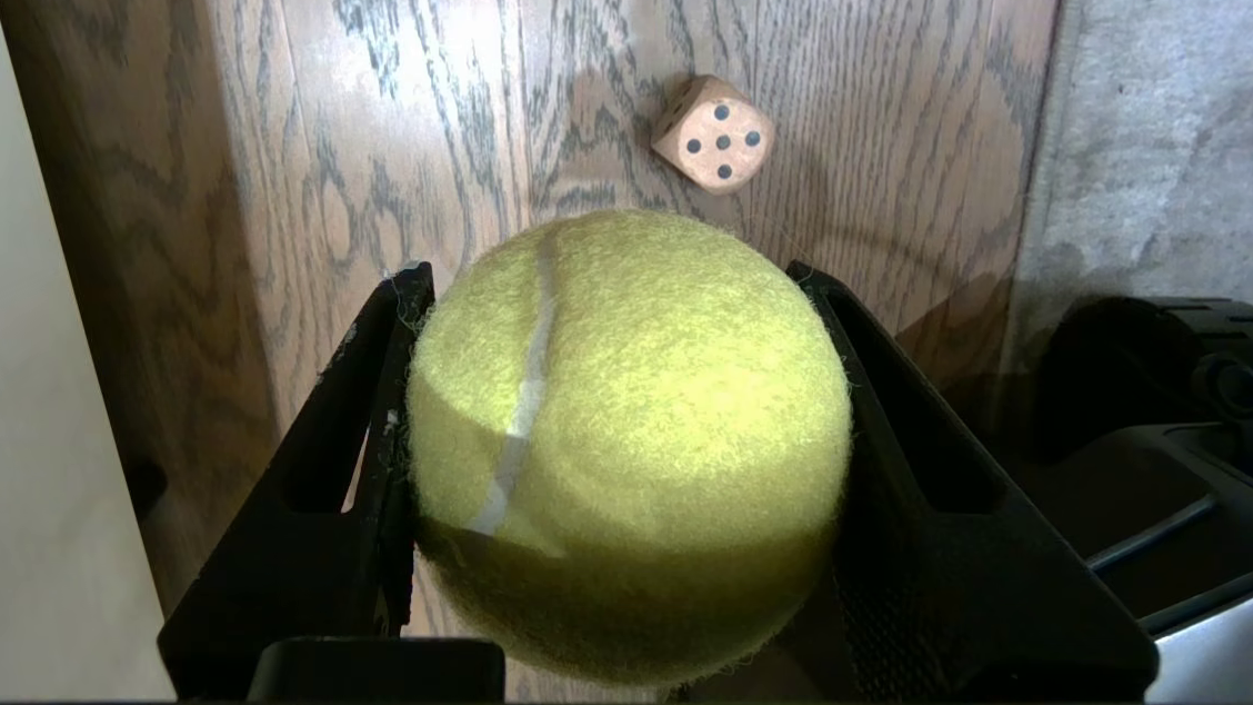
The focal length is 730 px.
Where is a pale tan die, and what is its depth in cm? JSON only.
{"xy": [711, 138], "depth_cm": 37.0}
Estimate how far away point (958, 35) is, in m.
0.397
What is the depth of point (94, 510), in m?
0.345
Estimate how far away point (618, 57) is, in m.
0.401
